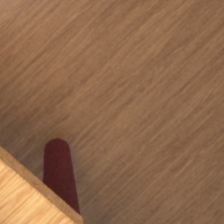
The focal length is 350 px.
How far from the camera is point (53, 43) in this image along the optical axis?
1.144m

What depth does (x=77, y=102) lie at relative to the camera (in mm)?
1208

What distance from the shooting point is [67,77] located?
1.181 m

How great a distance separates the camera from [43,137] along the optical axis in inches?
47.96

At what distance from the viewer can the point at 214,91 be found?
1.287 meters

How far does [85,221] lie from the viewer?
1.327 metres

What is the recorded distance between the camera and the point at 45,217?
1.094ft

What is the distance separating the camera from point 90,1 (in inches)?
44.53
